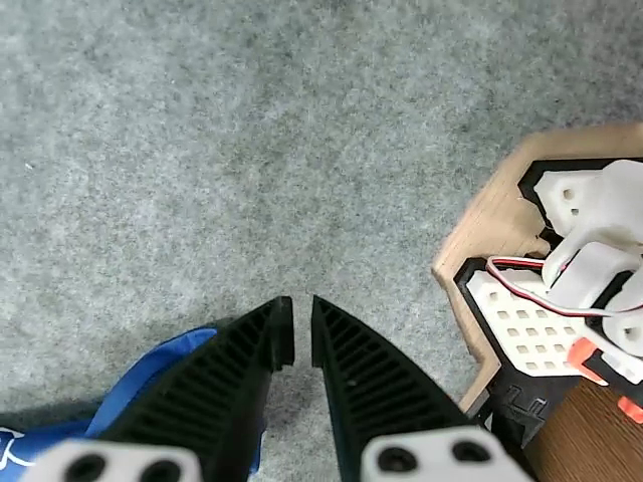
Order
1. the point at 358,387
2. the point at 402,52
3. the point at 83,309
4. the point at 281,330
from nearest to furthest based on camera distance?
the point at 358,387 → the point at 281,330 → the point at 402,52 → the point at 83,309

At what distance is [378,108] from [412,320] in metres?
0.11

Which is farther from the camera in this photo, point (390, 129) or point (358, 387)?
point (390, 129)

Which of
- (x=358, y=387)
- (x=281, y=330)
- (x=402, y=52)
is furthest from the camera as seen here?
(x=402, y=52)

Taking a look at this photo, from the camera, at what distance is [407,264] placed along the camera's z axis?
0.23 meters

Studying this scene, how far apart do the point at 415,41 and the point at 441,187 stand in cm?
6.5

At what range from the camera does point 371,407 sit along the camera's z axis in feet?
0.29

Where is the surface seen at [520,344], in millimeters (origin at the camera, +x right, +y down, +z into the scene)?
(101, 52, 219)

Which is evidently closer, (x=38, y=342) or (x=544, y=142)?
(x=544, y=142)

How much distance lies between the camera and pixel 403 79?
0.20 meters

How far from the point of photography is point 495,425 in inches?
9.82

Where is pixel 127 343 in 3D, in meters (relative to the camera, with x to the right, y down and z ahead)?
(-0.097, 0.058, 0.245)

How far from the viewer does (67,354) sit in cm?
24.9

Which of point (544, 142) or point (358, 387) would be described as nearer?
point (358, 387)

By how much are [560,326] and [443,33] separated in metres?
0.14

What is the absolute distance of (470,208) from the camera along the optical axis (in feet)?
0.71

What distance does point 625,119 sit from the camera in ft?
0.66

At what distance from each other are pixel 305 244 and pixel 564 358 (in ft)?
0.44

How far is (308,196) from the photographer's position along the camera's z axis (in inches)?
8.55

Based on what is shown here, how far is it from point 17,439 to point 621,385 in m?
0.31

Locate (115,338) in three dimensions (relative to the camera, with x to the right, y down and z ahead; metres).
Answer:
(-0.104, 0.055, 0.245)

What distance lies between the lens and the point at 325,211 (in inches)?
8.63

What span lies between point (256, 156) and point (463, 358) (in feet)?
0.49
